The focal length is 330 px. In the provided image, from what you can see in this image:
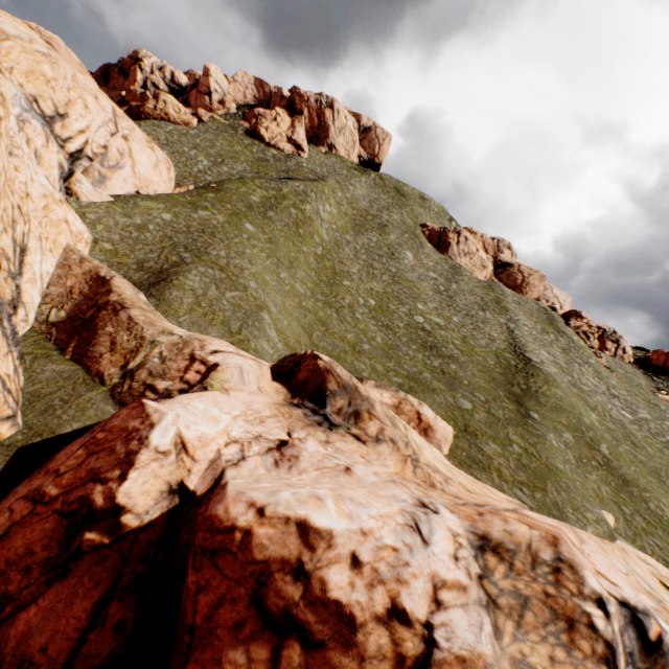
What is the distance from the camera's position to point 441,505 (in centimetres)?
1108

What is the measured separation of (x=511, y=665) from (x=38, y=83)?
31978 millimetres

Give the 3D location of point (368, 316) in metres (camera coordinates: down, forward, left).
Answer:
(-1.84, 33.66, -3.42)

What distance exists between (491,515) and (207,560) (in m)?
8.44

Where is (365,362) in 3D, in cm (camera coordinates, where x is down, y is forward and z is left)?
(221, 2669, -246)

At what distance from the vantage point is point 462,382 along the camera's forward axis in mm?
29047

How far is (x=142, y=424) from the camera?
34.9ft

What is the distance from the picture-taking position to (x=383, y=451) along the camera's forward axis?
15047 millimetres

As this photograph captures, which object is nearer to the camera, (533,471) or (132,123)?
(533,471)

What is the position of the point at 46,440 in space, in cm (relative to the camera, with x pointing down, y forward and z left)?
(387, 1221, 1051)

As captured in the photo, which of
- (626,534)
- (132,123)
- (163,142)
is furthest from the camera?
(163,142)

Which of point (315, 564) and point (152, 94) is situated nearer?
point (315, 564)

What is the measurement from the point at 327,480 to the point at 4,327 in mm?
13291

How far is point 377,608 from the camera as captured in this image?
7094 millimetres

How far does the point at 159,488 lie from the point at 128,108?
69345mm

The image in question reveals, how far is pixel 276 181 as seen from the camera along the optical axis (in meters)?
44.1

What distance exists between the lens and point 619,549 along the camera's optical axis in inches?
459

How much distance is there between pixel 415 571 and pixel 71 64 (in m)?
36.5

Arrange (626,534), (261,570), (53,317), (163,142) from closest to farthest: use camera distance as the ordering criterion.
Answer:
(261,570) → (53,317) → (626,534) → (163,142)

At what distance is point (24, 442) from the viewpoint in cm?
1199

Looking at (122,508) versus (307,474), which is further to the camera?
(307,474)

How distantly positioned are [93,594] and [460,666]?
8.10 metres

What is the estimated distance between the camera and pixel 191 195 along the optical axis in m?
32.1
